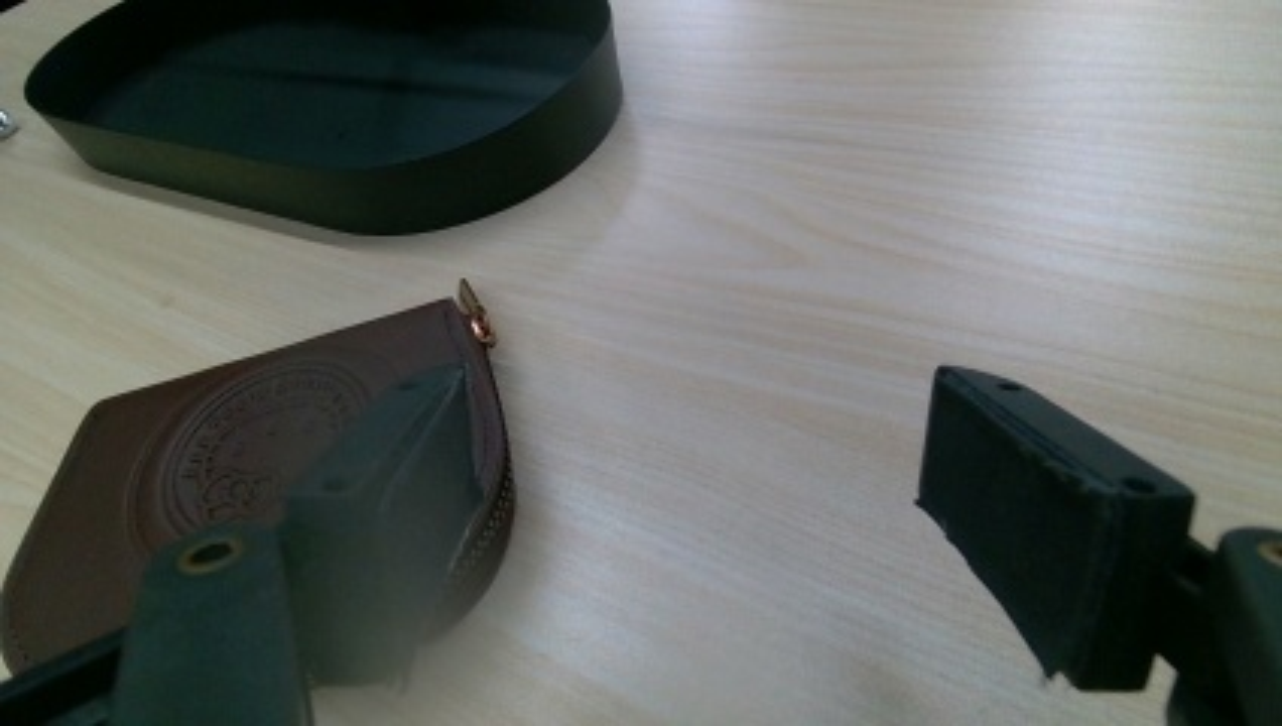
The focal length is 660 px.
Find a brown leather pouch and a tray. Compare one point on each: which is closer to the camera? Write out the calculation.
Brown leather pouch: at (188, 452), depth ≈ 15.3 cm
Tray: at (379, 116), depth ≈ 29.0 cm
Compare the depths: 15.3 < 29.0
Closer to the camera: brown leather pouch
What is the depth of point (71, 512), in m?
0.15
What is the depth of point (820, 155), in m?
0.23
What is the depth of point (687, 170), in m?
0.24
